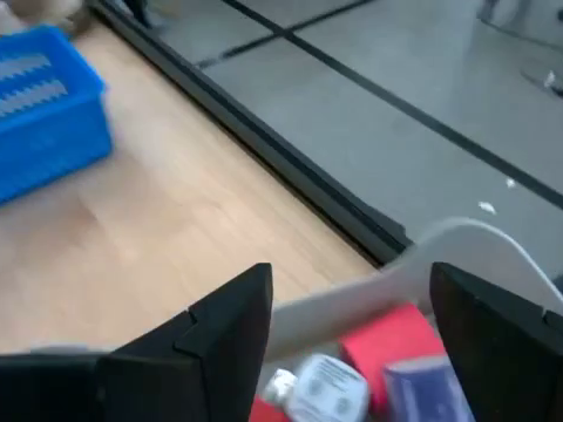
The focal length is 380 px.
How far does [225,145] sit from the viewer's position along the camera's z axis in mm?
296

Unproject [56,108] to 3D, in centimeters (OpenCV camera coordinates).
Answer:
(-13.5, -6.2, 24.1)

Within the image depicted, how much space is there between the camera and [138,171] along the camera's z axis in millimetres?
283

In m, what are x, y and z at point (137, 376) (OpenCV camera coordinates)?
(-0.016, 0.018, 0.043)

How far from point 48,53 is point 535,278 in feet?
1.203

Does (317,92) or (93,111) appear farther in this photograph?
(317,92)

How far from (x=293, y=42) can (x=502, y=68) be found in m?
1.128

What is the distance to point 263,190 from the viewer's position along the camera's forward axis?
26.6cm

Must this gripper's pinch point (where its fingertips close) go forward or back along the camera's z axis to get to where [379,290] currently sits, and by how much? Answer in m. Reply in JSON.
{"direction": "forward", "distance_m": 0.059}

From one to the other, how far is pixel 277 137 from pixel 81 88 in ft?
0.484

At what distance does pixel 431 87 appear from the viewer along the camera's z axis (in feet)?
6.007

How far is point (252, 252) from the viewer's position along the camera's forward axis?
0.773ft

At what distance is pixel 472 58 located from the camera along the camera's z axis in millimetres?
1982

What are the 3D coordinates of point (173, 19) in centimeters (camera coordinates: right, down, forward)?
(-64.1, -114.3, 232.3)

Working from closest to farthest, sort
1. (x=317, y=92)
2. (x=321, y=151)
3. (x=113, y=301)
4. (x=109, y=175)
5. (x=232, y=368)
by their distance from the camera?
(x=232, y=368), (x=113, y=301), (x=109, y=175), (x=321, y=151), (x=317, y=92)

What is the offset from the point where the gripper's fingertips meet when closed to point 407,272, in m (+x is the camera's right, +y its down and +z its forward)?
(0.037, 0.008, 0.057)

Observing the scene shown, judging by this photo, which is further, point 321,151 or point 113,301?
point 321,151

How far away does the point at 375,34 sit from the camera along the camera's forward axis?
215.0 centimetres

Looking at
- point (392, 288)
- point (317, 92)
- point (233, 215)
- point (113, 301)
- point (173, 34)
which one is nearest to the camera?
point (392, 288)

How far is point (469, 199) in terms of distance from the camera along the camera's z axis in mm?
1387

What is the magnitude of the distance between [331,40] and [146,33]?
6.399 feet

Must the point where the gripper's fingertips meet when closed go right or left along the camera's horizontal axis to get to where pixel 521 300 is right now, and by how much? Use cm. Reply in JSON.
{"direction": "right", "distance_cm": 3.0}

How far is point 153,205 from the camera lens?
0.862 feet

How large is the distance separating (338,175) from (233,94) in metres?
0.704

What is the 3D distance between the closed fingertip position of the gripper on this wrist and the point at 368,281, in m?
0.058

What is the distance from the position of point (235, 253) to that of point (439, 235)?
0.125 metres

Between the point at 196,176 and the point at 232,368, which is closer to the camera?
the point at 232,368
